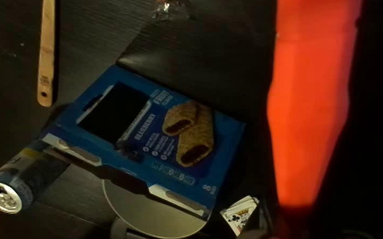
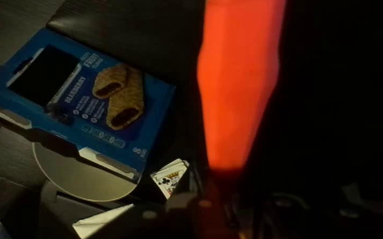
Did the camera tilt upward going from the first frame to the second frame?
No

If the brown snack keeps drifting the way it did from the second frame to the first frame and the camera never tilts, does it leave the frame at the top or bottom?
Bottom

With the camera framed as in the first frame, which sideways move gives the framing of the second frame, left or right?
Right

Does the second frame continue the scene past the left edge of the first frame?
No

